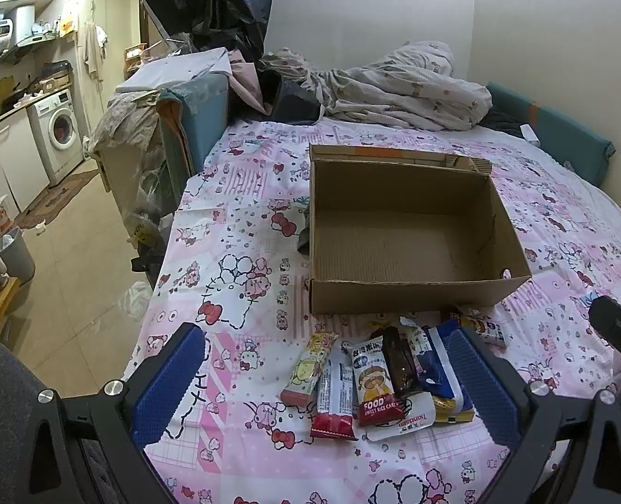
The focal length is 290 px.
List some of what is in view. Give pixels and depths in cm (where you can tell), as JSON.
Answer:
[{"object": "empty open cardboard box", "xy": [417, 293], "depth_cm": 30.1}, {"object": "washing machine", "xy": [61, 132]}]

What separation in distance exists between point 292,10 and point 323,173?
1.535 m

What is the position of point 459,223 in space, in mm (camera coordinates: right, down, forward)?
(256, -48, 447)

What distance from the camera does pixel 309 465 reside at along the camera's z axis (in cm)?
21.4

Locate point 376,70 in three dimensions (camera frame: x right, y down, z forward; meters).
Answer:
(0.284, -0.800, 1.060)

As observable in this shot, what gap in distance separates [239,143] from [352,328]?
2.085 feet

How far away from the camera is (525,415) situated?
0.172ft

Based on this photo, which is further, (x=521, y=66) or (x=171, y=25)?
(x=521, y=66)

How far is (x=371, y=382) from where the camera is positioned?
0.870ft

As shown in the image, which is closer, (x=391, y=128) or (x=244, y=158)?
(x=244, y=158)

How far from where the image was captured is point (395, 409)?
0.766ft

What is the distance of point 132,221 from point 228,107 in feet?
1.739

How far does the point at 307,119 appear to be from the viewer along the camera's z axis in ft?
3.305

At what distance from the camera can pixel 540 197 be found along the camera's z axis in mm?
608

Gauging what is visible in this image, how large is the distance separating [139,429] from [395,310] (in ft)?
1.095

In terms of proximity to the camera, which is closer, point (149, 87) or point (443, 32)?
point (149, 87)

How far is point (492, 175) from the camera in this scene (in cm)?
68.6

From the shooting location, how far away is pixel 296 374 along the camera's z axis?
0.282 metres
